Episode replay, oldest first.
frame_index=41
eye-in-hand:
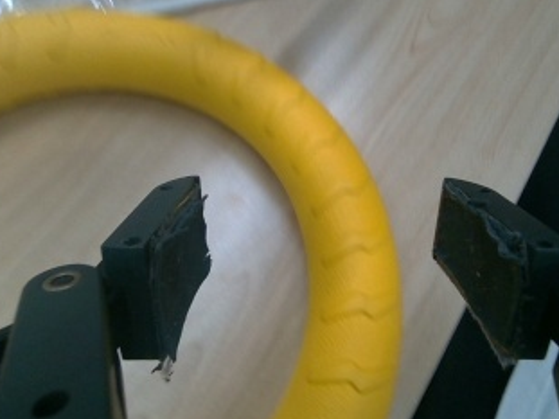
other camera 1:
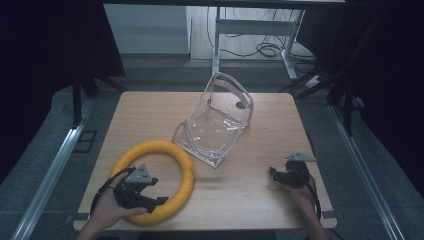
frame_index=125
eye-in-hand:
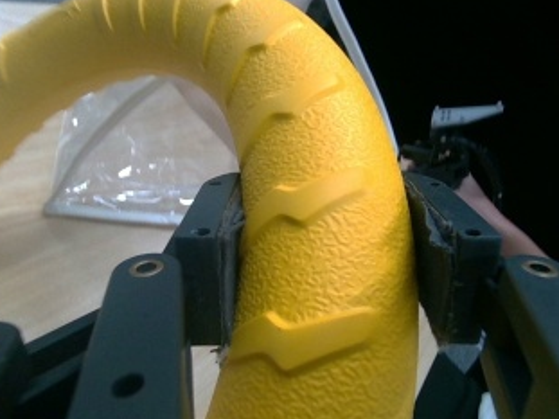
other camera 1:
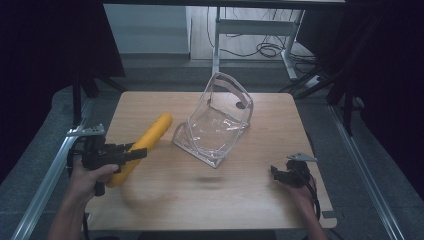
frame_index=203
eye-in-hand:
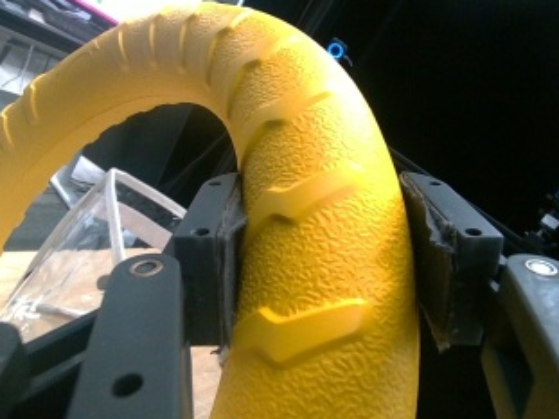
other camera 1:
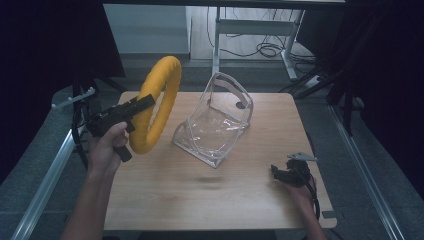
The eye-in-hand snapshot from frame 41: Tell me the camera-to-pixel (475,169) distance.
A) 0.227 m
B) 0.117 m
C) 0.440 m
A) 0.227 m
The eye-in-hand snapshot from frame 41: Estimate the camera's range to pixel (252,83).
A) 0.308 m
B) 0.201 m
B) 0.201 m
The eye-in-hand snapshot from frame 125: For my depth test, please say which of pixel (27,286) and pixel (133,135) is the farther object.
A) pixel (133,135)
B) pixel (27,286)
A) pixel (133,135)
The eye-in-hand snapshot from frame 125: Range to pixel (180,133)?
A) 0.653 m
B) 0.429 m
B) 0.429 m
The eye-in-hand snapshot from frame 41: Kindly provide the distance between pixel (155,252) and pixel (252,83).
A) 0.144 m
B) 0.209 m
A) 0.144 m
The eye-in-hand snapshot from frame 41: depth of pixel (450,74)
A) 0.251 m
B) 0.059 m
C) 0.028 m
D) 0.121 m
A) 0.251 m
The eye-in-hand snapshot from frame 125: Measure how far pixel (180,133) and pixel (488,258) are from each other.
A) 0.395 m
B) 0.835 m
A) 0.395 m
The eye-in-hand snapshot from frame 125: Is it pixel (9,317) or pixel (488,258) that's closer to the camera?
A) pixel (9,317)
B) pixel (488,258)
B) pixel (488,258)
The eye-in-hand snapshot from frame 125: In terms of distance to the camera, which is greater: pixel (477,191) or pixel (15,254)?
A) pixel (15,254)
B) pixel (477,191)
B) pixel (477,191)
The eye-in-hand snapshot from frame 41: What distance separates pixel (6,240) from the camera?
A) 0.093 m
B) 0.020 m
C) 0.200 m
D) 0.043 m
C) 0.200 m
